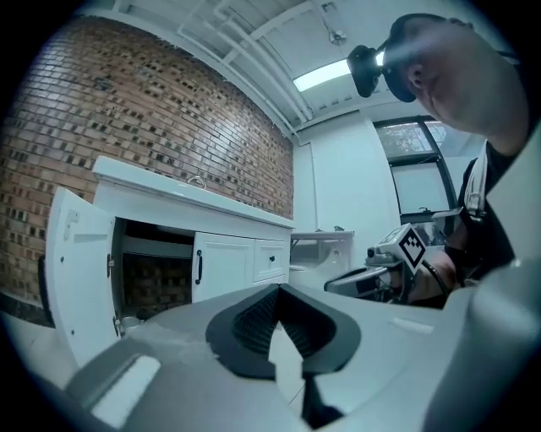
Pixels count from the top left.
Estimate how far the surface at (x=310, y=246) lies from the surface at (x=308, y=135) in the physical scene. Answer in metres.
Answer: Approximately 1.84 m.
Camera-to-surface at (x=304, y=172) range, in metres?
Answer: Approximately 1.87 m.
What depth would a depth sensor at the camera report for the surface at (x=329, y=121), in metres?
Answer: Approximately 1.73 m.
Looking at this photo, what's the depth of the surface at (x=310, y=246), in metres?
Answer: Approximately 1.60 m.
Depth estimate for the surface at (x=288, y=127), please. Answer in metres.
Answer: Approximately 1.94 m.
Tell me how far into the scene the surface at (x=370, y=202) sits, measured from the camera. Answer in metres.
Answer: Approximately 1.26 m.
